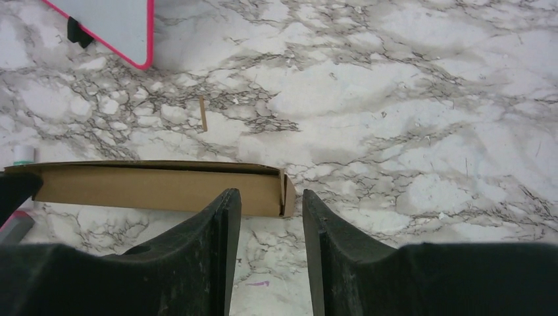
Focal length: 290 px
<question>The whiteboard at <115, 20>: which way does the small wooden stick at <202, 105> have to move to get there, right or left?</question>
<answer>Left</answer>
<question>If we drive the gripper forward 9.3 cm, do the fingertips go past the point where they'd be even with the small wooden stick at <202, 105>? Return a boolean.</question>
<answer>False</answer>
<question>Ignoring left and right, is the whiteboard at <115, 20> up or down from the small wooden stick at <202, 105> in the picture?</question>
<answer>Up</answer>
